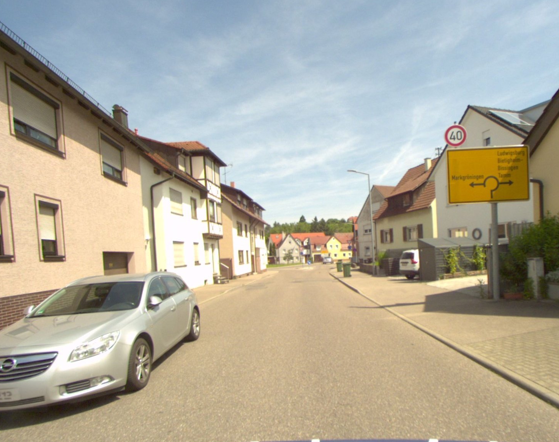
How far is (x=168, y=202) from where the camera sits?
19165mm

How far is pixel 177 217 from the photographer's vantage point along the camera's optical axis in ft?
66.0

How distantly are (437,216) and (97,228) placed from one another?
2363 cm

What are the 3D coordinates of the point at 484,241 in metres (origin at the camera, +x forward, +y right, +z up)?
(19.75, 12.30, -1.24)

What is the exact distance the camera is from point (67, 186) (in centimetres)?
1041

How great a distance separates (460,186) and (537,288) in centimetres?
329

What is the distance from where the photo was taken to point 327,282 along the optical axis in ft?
75.2

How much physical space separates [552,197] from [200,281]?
1894cm

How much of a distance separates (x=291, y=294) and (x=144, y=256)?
257 inches

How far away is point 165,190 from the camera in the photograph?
18953 millimetres

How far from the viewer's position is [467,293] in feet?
36.5

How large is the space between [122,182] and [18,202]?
221 inches

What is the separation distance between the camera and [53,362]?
371 centimetres

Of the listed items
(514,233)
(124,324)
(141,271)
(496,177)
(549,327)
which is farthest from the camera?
(514,233)

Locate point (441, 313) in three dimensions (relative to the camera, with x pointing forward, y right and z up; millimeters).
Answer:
(8524, 4257, -2433)

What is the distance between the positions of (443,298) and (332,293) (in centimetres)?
583

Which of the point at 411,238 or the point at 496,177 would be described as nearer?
the point at 496,177

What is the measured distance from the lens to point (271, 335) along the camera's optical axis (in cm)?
753

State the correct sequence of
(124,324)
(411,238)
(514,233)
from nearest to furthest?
1. (124,324)
2. (514,233)
3. (411,238)

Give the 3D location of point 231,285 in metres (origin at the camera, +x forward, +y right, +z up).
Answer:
(23.73, -3.18, -4.48)

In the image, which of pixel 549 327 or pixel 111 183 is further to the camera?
pixel 111 183

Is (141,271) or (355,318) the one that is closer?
(355,318)

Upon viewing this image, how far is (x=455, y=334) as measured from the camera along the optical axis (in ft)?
20.9
